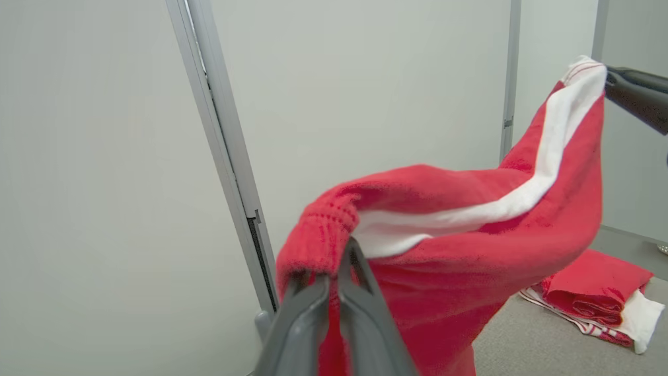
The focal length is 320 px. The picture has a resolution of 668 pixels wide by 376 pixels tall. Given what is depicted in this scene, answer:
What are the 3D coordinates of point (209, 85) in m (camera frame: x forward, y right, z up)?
(0.654, -0.244, 0.198)

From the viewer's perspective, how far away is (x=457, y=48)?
1068 mm

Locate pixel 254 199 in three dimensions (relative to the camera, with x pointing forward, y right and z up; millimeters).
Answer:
(739, -181, -27)

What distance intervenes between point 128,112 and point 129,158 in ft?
0.265

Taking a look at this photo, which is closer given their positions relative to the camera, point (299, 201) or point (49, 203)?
point (49, 203)

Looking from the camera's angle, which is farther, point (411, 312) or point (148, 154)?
point (148, 154)

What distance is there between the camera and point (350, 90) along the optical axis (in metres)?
0.847

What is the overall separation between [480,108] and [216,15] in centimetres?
94.8

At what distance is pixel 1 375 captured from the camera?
49.7 cm

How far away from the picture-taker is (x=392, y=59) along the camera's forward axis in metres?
0.914

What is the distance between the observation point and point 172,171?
628mm

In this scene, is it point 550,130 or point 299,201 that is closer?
point 550,130

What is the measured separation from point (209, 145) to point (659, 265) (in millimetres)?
1302

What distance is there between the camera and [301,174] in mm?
801

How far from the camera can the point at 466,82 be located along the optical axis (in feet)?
3.716

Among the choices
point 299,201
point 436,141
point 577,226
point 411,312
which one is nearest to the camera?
point 411,312

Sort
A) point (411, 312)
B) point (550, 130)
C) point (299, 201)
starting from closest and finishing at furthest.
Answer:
point (411, 312)
point (550, 130)
point (299, 201)

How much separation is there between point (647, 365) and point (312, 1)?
0.864 m

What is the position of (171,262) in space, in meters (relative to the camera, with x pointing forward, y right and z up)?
(0.648, -0.332, -0.153)

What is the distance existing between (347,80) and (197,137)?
1.291ft

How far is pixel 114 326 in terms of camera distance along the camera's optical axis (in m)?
0.598

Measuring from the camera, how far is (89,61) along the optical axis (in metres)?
0.527

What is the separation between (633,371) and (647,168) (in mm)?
933
